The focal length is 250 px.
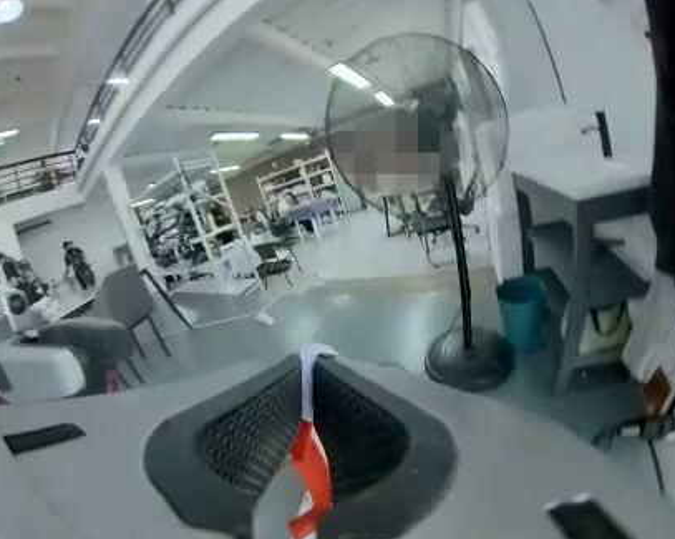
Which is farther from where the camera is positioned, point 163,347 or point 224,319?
point 224,319

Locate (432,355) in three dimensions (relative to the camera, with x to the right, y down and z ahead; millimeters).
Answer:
(457, 422, 1186)

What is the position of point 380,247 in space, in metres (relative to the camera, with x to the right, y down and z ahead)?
(0.641, -0.310, 3.701)

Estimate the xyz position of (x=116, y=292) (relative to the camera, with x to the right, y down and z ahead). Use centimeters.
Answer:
(-142.2, 20.1, 129.3)

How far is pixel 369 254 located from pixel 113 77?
480.3cm

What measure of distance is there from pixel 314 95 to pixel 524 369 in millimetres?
4995

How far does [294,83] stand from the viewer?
3325mm

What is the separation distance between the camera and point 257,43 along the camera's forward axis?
201.2cm

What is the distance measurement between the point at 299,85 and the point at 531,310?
432.0cm

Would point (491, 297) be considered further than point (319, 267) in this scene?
No

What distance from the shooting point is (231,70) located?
2.360 meters

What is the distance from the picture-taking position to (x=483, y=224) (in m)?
3.175

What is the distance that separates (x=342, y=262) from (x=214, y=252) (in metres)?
1.798

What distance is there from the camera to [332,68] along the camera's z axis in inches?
102.25

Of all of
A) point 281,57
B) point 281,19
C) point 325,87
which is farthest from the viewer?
point 325,87

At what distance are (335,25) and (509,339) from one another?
10.705 ft

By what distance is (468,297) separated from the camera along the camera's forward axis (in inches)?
39.19

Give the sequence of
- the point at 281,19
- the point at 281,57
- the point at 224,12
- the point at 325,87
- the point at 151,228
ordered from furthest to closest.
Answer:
the point at 325,87 → the point at 151,228 → the point at 281,57 → the point at 281,19 → the point at 224,12

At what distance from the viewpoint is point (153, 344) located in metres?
2.025

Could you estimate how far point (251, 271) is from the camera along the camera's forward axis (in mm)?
3790

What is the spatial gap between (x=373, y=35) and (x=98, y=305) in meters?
4.019

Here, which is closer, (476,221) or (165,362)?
(165,362)

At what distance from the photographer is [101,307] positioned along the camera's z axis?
119.6 centimetres
